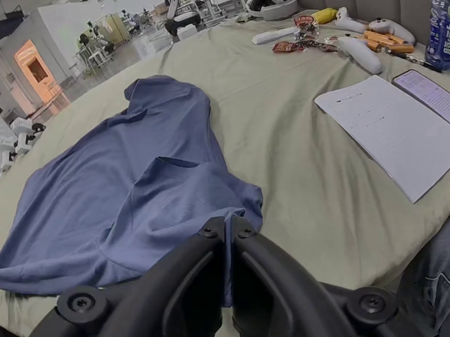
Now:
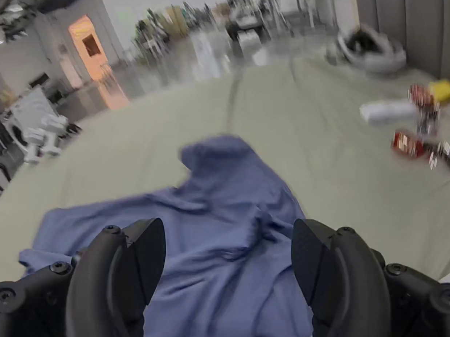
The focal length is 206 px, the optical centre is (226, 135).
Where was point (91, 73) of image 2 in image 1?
[41, 95]
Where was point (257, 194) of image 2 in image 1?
[176, 96]
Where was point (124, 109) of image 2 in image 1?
[80, 99]
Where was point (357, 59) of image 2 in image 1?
[259, 14]
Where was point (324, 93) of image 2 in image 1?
[230, 40]
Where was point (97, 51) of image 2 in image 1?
[44, 74]
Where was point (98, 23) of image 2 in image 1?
[41, 45]
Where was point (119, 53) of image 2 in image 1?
[65, 70]
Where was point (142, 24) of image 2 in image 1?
[84, 37]
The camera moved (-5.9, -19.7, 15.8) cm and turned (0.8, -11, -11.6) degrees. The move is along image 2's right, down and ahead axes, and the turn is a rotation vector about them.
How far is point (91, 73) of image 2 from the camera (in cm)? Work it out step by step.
Match in image 1: (41, 95)
Lens distortion: too large to triangulate
Estimated depth ≈ 627.0 cm
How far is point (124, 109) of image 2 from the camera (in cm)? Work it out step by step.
Match in image 1: (80, 99)
Lens distortion: too large to triangulate
Estimated depth ≈ 90.7 cm
